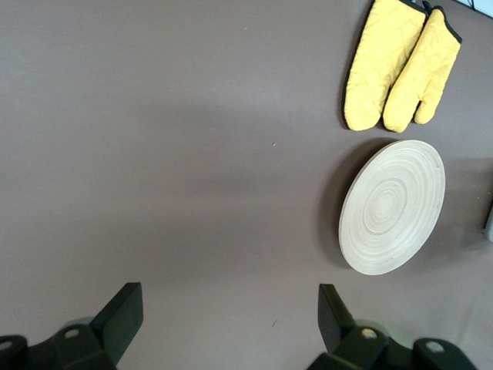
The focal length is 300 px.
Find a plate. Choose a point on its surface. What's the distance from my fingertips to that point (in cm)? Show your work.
Where the fingertips would meet: at (230, 301), depth ≈ 16.4 cm
Plate: at (394, 198), depth ≈ 64.9 cm
Ahead = object depth − fingertip depth = 64.9 − 16.4 = 48.5 cm
Right of the fingertips ≈ 32.9 cm
Down from the fingertips ≈ -4.0 cm
Distance = √(ahead² + right² + down²) = √(48.5² + 32.9² + (-4.0)²) = 58.7 cm
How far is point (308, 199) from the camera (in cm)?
56.9
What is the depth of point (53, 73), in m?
0.349
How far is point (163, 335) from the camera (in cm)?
51.6
